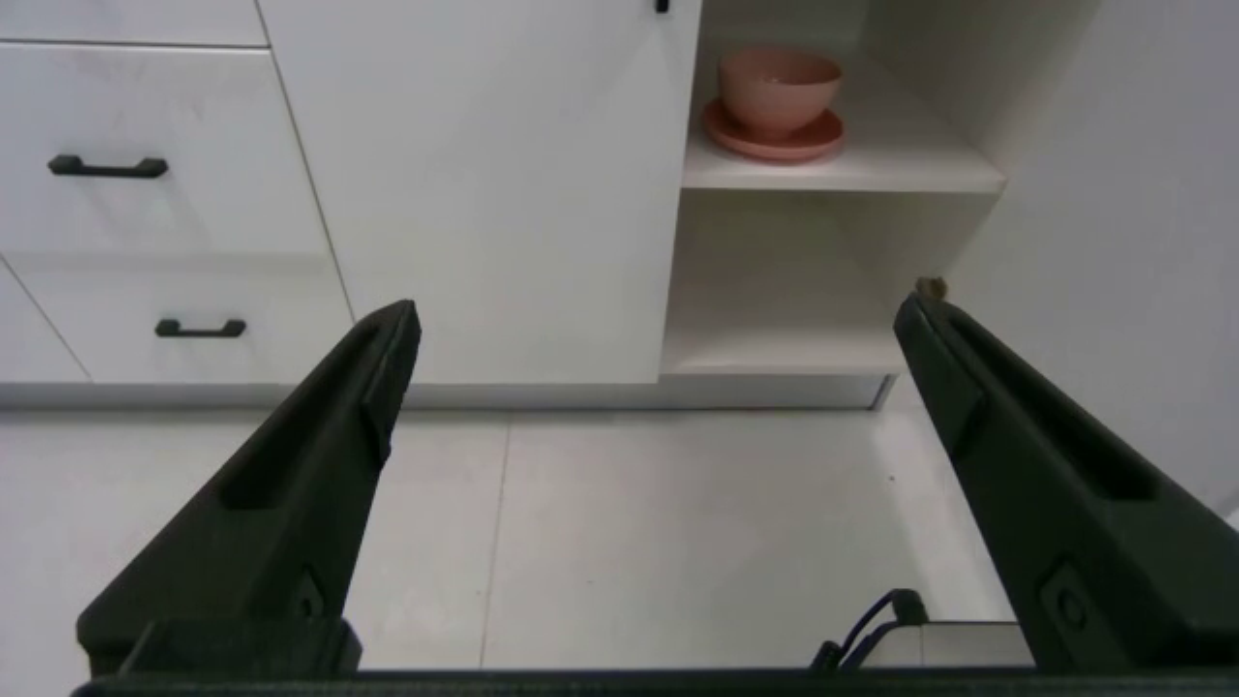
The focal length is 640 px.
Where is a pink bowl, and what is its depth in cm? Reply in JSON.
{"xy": [781, 103], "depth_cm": 71.0}
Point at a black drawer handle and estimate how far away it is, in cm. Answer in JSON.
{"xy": [66, 165], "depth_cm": 62.1}
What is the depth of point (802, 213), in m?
1.11
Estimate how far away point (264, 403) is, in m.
0.93
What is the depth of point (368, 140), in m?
0.63
